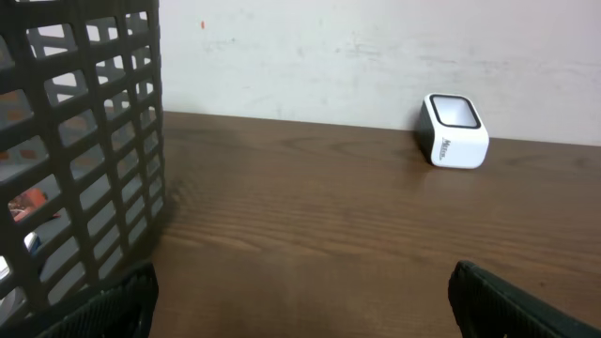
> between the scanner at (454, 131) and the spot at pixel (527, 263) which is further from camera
The scanner at (454, 131), it's more distant.
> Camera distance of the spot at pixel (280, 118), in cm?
I'd say 61.9 cm.
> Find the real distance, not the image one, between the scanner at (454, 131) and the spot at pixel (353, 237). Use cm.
Roughly 25.7 cm.
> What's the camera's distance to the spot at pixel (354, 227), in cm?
It's about 35.9 cm away.
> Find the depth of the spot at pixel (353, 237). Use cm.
I'd estimate 34.5 cm.
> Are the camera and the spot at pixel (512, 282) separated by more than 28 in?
nope
